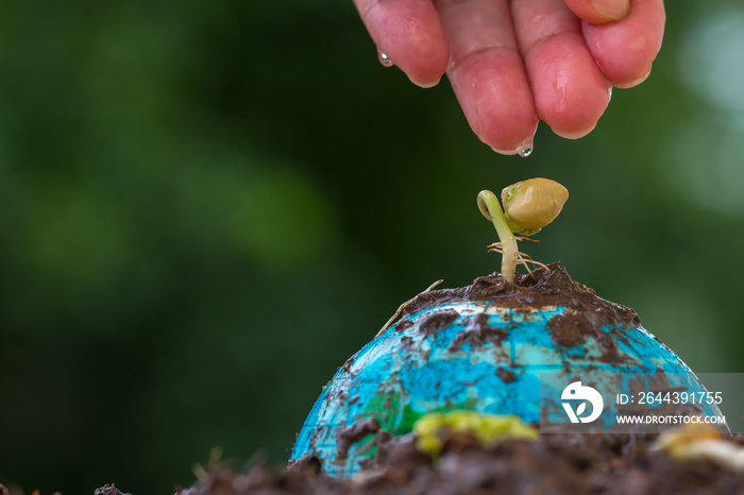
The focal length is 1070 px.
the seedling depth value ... 20.8cm.
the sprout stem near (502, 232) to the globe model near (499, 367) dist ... 3.5cm.
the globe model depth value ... 18.5cm.
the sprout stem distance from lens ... 20.9cm.
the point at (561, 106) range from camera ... 21.9cm.
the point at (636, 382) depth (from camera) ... 18.6cm.
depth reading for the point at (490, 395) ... 18.1cm.
